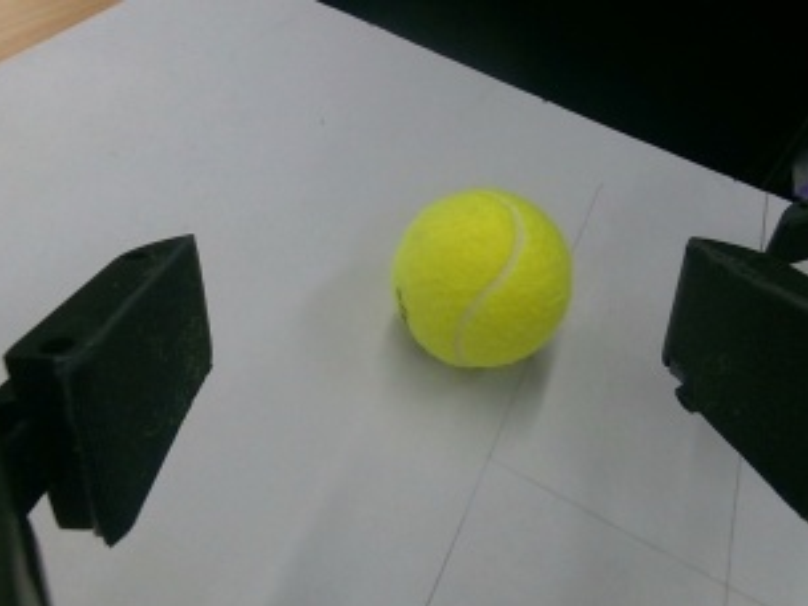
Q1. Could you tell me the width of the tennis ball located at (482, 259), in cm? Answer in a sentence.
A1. To fit around the tennis ball located at (482, 259), the fingers should spread 6.1 cm.

